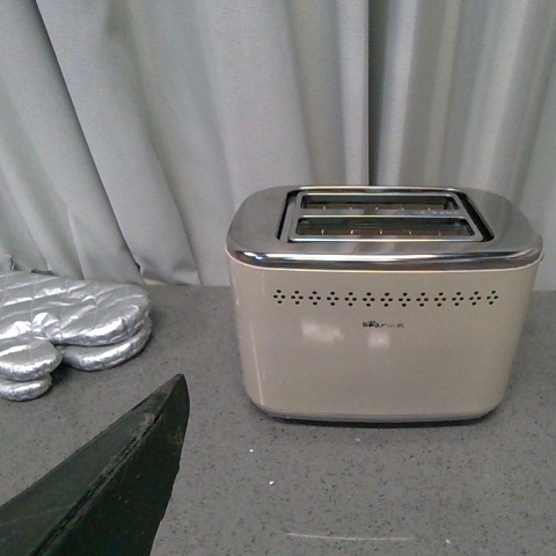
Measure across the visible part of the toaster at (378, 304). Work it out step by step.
Actual size ≈ 23.0 cm
Edges: (234, 304), (527, 304)
Size in the image = 527 − 234 = 293 px
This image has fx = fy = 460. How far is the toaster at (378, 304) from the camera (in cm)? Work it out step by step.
Depth = focal length × actual size ÷ size in the image = 460 × 23.0 ÷ 293 = 36.1 cm
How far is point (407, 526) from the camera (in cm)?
34.5
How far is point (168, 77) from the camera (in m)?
0.530
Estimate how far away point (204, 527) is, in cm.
34.4
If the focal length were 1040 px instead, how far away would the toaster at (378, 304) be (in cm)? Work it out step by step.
Depth = focal length × actual size ÷ size in the image = 1040 × 23.0 ÷ 293 = 81.6 cm
